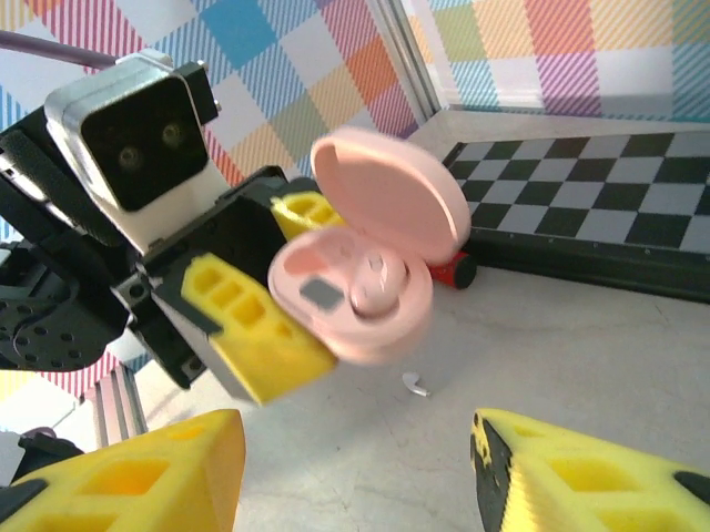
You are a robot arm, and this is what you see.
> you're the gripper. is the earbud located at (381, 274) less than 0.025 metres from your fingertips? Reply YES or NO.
NO.
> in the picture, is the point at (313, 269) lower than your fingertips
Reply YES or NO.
NO.
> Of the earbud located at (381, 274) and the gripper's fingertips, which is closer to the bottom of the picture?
The gripper's fingertips.
